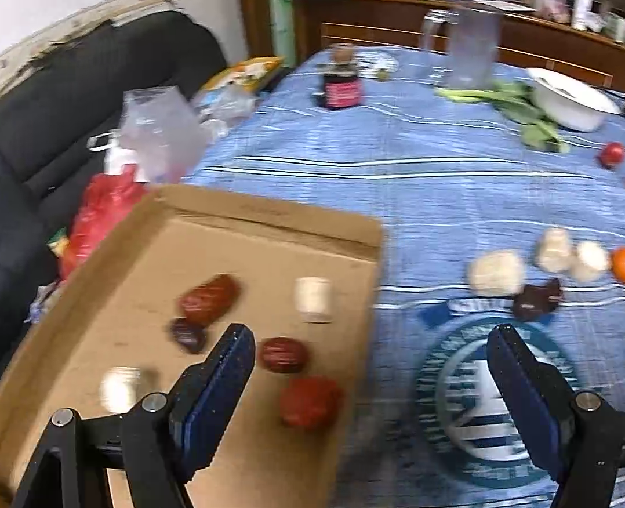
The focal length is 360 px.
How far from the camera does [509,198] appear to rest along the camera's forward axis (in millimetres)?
304

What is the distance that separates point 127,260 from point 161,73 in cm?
99.8

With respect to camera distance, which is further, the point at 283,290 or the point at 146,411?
the point at 283,290

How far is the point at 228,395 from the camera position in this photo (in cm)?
9.4

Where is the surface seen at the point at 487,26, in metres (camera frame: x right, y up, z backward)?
(0.236, 0.321, -0.382)

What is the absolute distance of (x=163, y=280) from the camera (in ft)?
0.87

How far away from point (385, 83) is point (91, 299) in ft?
1.66

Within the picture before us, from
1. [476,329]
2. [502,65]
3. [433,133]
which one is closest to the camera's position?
[476,329]

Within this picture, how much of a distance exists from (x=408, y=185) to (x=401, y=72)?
1.101 feet

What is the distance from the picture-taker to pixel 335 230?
26.2 centimetres

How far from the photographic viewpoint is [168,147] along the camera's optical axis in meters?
0.67

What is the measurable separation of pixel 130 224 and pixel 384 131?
28.3 centimetres

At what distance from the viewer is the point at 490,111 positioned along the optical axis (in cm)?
43.0

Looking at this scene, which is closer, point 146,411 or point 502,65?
point 146,411

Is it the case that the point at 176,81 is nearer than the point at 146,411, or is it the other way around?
the point at 146,411

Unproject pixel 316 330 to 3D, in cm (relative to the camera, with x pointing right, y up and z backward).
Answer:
(0.2, -5.0, -22.9)

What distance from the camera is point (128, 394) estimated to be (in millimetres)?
170

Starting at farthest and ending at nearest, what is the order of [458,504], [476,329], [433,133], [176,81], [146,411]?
1. [176,81]
2. [433,133]
3. [476,329]
4. [458,504]
5. [146,411]

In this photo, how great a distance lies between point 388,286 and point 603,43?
1.03 metres

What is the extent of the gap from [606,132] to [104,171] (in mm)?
1141

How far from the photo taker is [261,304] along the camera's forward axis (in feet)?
0.81

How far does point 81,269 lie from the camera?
0.747ft

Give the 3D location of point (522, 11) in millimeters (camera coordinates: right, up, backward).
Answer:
(572, 696, -711)
